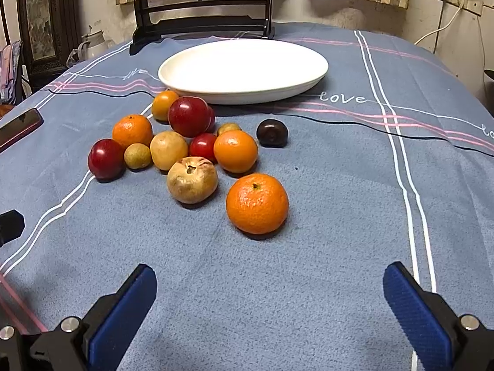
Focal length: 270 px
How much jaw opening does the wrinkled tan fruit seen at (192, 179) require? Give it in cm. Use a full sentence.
The wrinkled tan fruit seen at (192, 179) has a width of 4.1 cm.
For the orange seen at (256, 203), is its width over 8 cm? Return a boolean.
false
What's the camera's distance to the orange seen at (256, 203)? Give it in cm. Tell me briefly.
The orange seen at (256, 203) sits 18.0 cm from the camera.
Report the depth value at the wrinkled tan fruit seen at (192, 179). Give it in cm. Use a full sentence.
The wrinkled tan fruit seen at (192, 179) lies at roughly 20.2 cm from the camera.
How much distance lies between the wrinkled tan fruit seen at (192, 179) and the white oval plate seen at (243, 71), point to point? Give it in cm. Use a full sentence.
Between the wrinkled tan fruit seen at (192, 179) and the white oval plate seen at (243, 71), the distance is 28.0 cm.
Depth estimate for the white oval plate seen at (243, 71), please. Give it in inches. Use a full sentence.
Measured from the camera, the white oval plate seen at (243, 71) is 16.3 in away.
